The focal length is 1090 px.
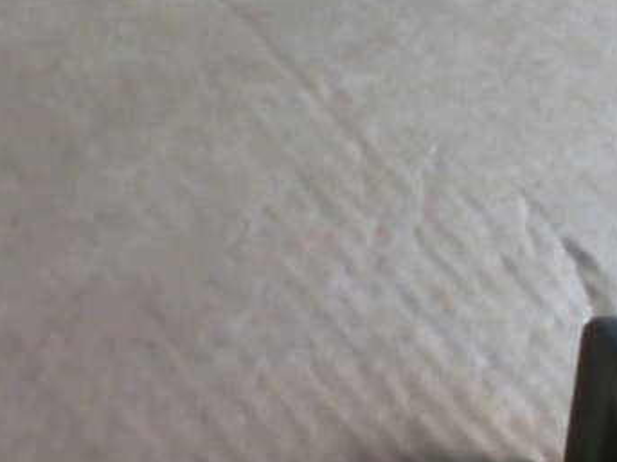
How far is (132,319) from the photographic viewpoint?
121 mm

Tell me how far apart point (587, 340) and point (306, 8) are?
71mm

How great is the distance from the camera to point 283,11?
6.36 inches

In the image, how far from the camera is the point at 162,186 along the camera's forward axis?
13.4cm

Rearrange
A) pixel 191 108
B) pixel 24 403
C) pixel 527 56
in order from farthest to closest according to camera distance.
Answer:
pixel 527 56, pixel 191 108, pixel 24 403

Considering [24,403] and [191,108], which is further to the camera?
[191,108]

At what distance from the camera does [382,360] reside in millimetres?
130

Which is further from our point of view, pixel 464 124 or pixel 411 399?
pixel 464 124

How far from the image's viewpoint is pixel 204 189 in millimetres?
136

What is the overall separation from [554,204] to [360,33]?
0.125ft

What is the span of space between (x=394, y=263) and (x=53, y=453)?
0.167 feet

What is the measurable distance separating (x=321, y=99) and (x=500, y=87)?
32 mm

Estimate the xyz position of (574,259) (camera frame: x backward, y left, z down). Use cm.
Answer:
(-15.2, -3.6, 0.4)

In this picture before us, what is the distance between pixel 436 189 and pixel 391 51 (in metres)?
0.026

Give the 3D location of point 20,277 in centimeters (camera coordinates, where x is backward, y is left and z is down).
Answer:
(-12.0, 3.2, 0.5)

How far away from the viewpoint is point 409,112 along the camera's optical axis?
0.158m

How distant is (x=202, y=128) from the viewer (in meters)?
0.142

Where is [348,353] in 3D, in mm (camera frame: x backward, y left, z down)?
(-129, -5, 14)

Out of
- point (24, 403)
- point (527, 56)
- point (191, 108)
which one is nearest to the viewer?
point (24, 403)

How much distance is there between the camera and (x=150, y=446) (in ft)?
0.372

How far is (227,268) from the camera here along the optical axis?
0.427 feet

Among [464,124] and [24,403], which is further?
[464,124]
